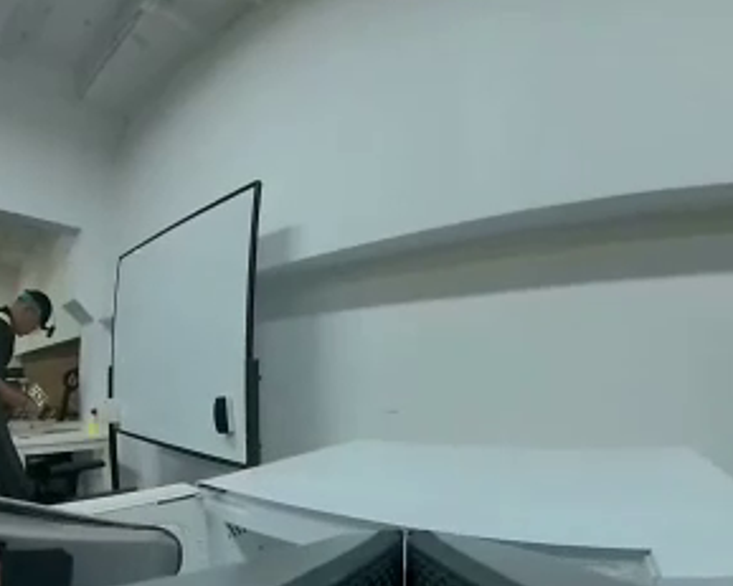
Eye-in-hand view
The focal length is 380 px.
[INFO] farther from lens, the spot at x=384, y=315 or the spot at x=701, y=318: The spot at x=384, y=315.
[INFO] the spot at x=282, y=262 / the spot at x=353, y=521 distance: 1134 mm.
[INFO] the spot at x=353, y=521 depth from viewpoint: 209 mm.
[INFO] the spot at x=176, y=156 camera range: 1986 mm.
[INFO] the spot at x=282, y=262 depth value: 1284 mm.
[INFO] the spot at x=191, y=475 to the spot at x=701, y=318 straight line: 1892 mm.
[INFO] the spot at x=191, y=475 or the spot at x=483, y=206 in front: The spot at x=483, y=206.
